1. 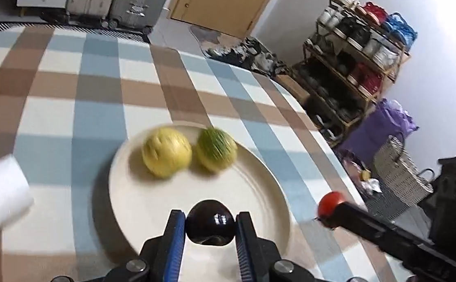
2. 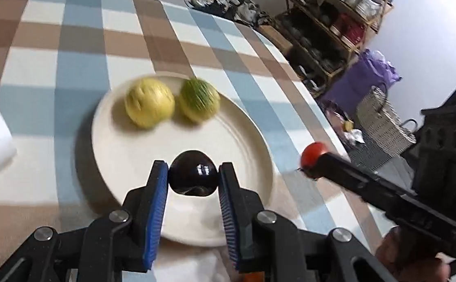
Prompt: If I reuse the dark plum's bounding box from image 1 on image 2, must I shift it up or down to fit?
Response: up

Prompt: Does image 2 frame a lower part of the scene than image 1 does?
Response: yes

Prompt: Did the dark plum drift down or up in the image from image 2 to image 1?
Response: down

